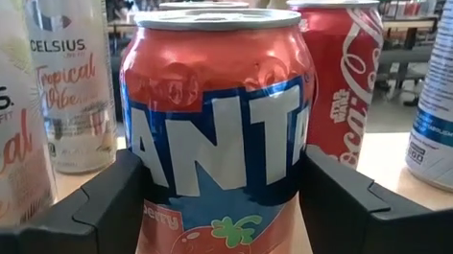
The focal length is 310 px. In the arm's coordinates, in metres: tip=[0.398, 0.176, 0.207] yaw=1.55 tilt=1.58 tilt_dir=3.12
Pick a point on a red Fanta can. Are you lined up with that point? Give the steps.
Red Fanta can: pixel (216, 138)
Spot straight below the gripper: (213, 164)
Error right in the image ≈ -0.002 m
Error up in the image ≈ -0.021 m, ignoring height (the point only appears above the landing spot because of the viewpoint)
Image right, in the arm's axes = (cos(yaw), sin(yaw)) = (cos(1.55), sin(1.55)) = (0.021, 1.000)
Image up, in the arm's axes = (-sin(yaw), cos(yaw)) = (-1.000, 0.021)
Move = error right · image right + error up · image up = -0.002 · (0.021, 1.000) + (-0.021) · (-1.000, 0.021) = (0.021, -0.002) m
Target = tip + move = (0.398, 0.176) + (0.021, -0.002) = (0.419, 0.174) m
Length of the move = √(0.021² + (-0.002)²) = 0.021 m
Lined up (within 0.02 m)? 0.021 ≥ 0.02, so no
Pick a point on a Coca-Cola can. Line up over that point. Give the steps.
Coca-Cola can: pixel (345, 80)
Spot straight below the gripper: (213, 164)
Error right in the image ≈ 0.084 m
Error up in the image ≈ 0.082 m
Image right, in the arm's axes = (cos(yaw), sin(yaw)) = (cos(1.55), sin(1.55)) = (0.021, 1.000)
Image up, in the arm's axes = (-sin(yaw), cos(yaw)) = (-1.000, 0.021)
Move = error right · image right + error up · image up = 0.084 · (0.021, 1.000) + 0.082 · (-1.000, 0.021) = (-0.080, 0.086) m
Target = tip + move = (0.398, 0.176) + (-0.080, 0.086) = (0.318, 0.262) m
Length of the move = √((-0.080)² + 0.086²) = 0.117 m
Lined up before the move (within 0.02 m)? 0.117 ≥ 0.02, so no
